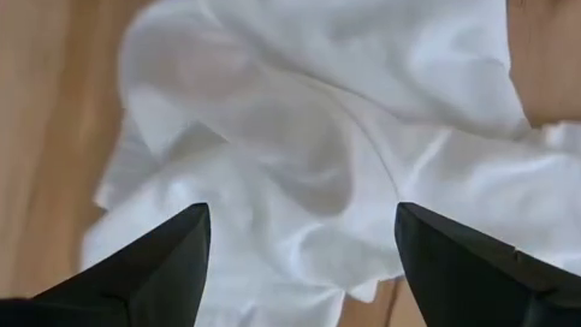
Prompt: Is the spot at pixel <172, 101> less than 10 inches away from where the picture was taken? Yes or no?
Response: Yes

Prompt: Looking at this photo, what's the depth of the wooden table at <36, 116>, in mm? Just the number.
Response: 187

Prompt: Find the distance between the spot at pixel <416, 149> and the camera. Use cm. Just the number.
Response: 19.1

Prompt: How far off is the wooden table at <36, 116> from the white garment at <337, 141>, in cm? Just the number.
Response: 15.1

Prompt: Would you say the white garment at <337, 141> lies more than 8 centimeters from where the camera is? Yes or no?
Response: Yes

